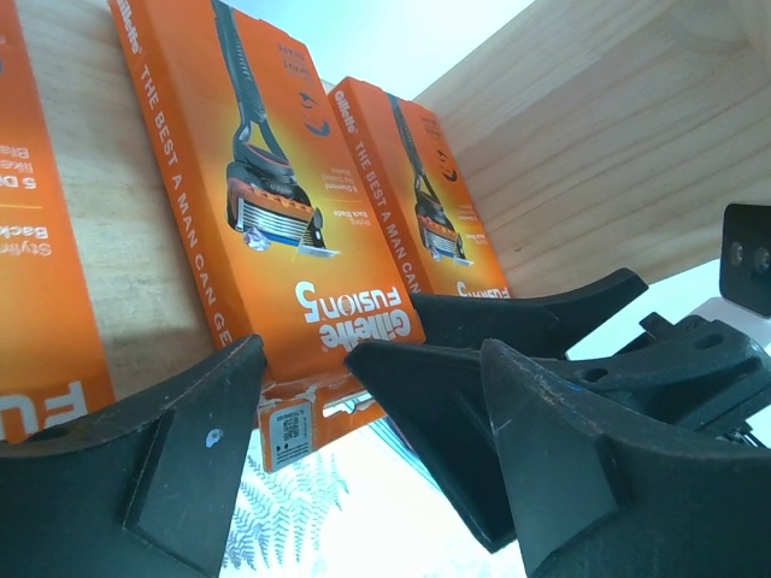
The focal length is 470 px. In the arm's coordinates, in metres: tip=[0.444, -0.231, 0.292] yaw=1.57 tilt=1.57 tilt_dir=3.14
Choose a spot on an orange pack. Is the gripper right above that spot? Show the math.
Orange pack: at (54, 378)
Where the gripper would land: (313, 379)
Offset right in the picture ≈ -0.072 m
Offset up in the picture ≈ -0.029 m
Picture right, in the arm's axes = (cos(yaw), sin(yaw)) = (cos(1.57), sin(1.57)) = (0.001, 1.000)
Picture up, in the arm's axes = (-sin(yaw), cos(yaw)) = (-1.000, 0.001)
Move = offset right × picture right + offset up × picture up = -0.072 × (0.001, 1.000) + (-0.029) × (-1.000, 0.001) = (0.029, -0.072) m
Target = tip + move = (0.444, -0.231) + (0.029, -0.072) = (0.473, -0.303) m
Length of the move = √(0.029² + (-0.072)²) = 0.078 m
Lined up (within 0.02 m)? 0.078 ≥ 0.02, so no
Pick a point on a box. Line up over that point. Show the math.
Box: at (293, 265)
Where the gripper would land: (313, 379)
Offset right in the picture ≈ -0.018 m
Offset up in the picture ≈ 0.039 m
Picture right, in the arm's axes = (cos(yaw), sin(yaw)) = (cos(1.57), sin(1.57)) = (0.001, 1.000)
Picture up, in the arm's axes = (-sin(yaw), cos(yaw)) = (-1.000, 0.001)
Move = offset right × picture right + offset up × picture up = -0.018 × (0.001, 1.000) + 0.039 × (-1.000, 0.001) = (-0.039, -0.018) m
Target = tip + move = (0.444, -0.231) + (-0.039, -0.018) = (0.405, -0.249) m
Length of the move = √((-0.039)² + (-0.018)²) = 0.043 m
Already lined up (within 0.02 m)? 0.043 ≥ 0.02, so no
